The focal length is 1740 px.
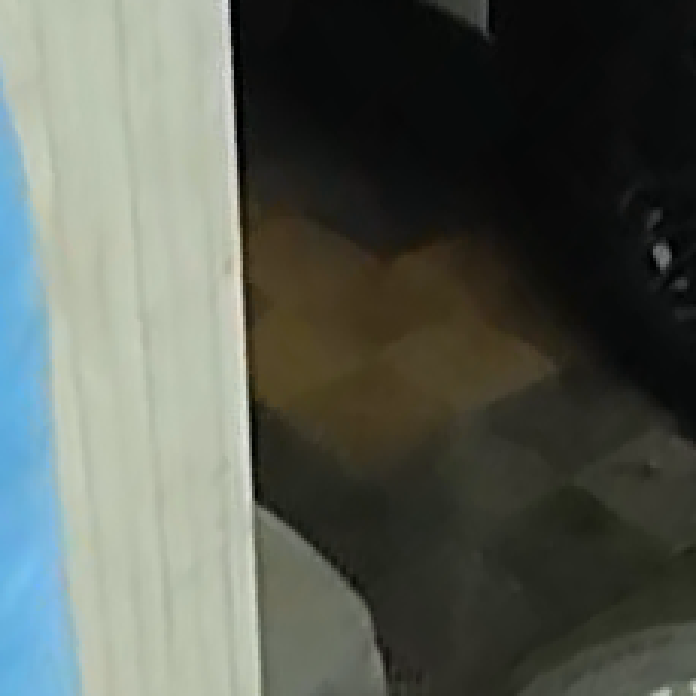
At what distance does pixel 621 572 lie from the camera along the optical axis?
83.58 inches

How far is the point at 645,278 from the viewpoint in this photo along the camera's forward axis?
2.31 metres

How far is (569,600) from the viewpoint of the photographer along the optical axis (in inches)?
81.22

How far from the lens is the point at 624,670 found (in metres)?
1.78

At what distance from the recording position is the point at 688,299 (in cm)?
223.5

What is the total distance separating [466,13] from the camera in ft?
7.91

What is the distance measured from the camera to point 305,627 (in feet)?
5.67
